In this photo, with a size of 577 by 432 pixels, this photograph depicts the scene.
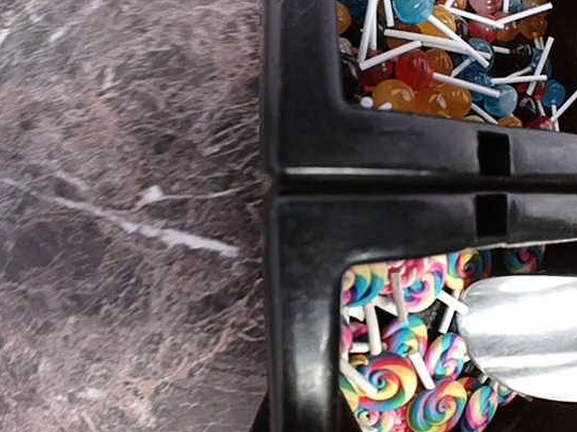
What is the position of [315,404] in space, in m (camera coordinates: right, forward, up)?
(0.004, 0.051, -0.029)

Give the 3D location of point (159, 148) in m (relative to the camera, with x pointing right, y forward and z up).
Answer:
(-0.052, 0.142, 0.027)

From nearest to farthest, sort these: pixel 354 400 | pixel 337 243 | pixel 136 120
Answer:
pixel 337 243 → pixel 354 400 → pixel 136 120

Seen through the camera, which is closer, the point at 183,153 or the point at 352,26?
the point at 352,26

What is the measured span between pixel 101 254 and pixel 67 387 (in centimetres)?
7.3

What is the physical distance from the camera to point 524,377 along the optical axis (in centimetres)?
11.8

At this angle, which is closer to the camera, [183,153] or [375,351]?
[375,351]

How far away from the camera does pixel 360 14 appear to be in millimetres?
117

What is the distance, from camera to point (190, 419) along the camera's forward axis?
0.15m

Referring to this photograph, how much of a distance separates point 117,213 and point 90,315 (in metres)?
0.05

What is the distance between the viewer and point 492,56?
129mm

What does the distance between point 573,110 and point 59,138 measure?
0.24m

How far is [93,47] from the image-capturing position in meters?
0.14

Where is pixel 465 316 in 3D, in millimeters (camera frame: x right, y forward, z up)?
(71, 133, -41)

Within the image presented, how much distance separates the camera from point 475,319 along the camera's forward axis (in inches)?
5.23

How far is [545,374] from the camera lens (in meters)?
0.11

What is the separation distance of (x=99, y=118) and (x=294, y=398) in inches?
5.47

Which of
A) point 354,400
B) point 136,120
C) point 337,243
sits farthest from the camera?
point 136,120

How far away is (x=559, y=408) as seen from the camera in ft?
0.44

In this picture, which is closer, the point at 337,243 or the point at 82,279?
the point at 337,243

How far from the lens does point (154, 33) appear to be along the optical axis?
139 mm

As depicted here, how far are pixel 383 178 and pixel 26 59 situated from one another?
179 mm

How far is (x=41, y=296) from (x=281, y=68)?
0.16 m
